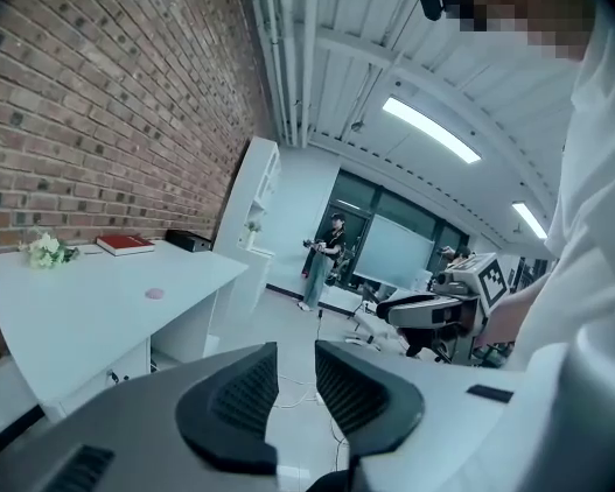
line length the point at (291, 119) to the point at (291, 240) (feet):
6
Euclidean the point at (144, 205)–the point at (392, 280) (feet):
13
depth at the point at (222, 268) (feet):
3
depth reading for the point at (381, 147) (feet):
9
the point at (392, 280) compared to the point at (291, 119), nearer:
point at (291, 119)
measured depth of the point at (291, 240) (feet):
10
